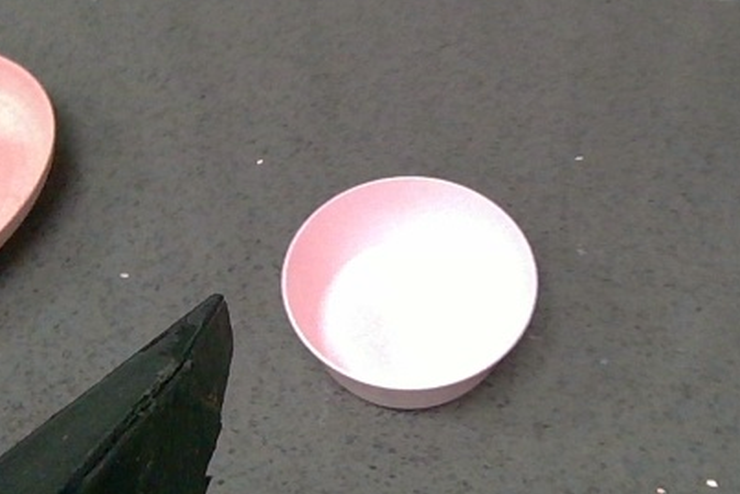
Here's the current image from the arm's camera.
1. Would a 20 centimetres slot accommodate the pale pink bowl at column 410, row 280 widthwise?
yes
